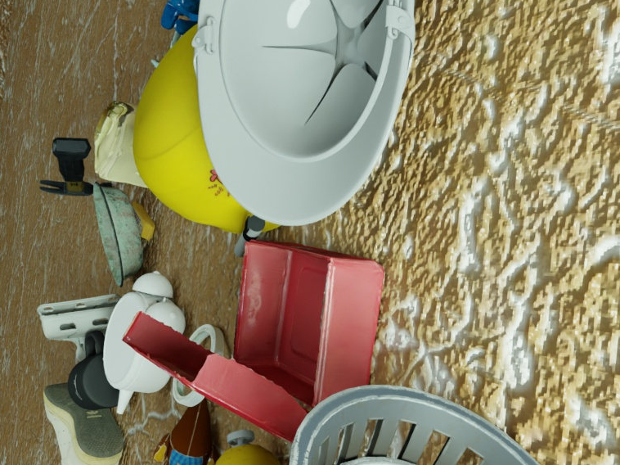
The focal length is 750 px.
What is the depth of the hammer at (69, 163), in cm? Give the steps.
Edges: (66, 137), (67, 195)
True size across the line of sight ≈ 8.7 cm
Size in pixels = sqrt((67 - 66)^2 + (195 - 137)^2) = 58 px
Depth = focal length * true size / size in pixels = 750 * 8.7 / 58 = 112.5 cm
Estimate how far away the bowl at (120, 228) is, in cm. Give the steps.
Edges: (99, 184), (119, 286)
True size across the line of sight ≈ 15.3 cm
Size in pixels = sqrt((119 - 99)^2 + (286 - 184)^2) = 104 px
Depth = focal length * true size / size in pixels = 750 * 15.3 / 104 = 110.3 cm
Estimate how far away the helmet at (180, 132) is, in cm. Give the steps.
Edges: (183, 34), (242, 232)
True size across the line of sight ≈ 20.7 cm
Size in pixels = sqrt((242 - 183)^2 + (232 - 34)^2) = 207 px
Depth = focal length * true size / size in pixels = 750 * 20.7 / 207 = 75.0 cm
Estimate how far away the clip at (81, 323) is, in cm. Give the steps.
Edges: (36, 309), (113, 309)
True size across the line of sight ≈ 11.7 cm
Size in pixels = 113 - 36 = 77 px
Depth = focal length * true size / size in pixels = 750 * 11.7 / 77 = 114.0 cm
